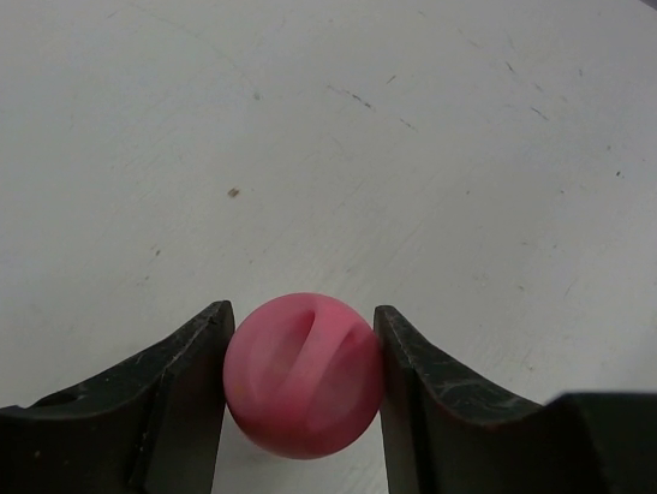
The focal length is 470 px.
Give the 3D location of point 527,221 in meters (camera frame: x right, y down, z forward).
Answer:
(0.128, -0.016, 0.303)

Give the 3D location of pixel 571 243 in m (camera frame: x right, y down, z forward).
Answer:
(0.155, -0.002, 0.302)

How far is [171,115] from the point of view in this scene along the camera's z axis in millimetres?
290

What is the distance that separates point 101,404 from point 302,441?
56mm

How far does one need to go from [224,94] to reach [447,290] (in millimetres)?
185

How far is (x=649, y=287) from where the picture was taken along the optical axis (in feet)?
0.980

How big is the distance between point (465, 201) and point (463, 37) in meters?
0.144

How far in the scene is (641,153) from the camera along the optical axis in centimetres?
34.5

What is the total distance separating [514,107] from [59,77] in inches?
11.96

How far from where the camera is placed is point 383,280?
0.884ft

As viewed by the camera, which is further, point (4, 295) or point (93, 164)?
point (93, 164)

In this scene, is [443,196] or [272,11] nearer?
[443,196]

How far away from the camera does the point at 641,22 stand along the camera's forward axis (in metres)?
0.407

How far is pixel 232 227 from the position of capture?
0.267 metres

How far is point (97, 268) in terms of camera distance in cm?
24.4

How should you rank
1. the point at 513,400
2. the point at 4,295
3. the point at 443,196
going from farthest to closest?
the point at 443,196
the point at 4,295
the point at 513,400

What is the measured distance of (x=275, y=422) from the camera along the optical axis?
112mm

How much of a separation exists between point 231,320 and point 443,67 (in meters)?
0.279

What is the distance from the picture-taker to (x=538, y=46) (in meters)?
0.373

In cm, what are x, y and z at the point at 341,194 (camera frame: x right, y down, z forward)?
(0.8, -3.2, 28.8)

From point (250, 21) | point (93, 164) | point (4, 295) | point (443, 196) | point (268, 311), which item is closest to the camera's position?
point (268, 311)

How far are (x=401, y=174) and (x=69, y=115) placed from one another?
0.204m
